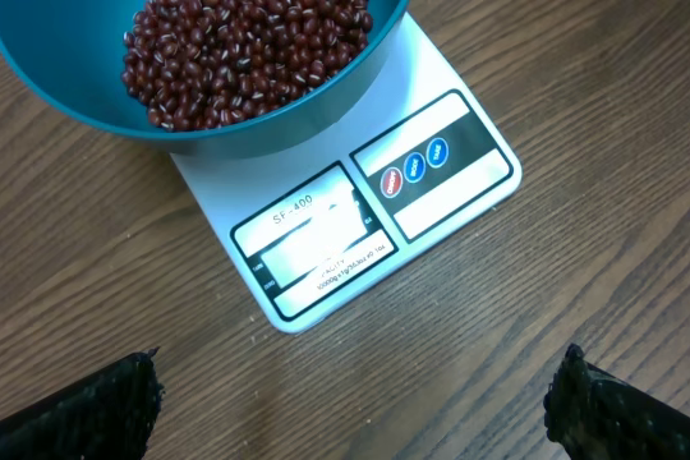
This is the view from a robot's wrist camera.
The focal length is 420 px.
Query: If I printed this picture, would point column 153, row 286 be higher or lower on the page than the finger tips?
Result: higher
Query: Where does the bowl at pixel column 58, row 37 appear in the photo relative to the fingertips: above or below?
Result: above
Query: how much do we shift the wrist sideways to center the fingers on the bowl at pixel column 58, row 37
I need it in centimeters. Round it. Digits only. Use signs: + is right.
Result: -13
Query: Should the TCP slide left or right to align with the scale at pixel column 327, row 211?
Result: left
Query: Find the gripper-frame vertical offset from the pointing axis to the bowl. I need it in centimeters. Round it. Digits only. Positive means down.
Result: -7
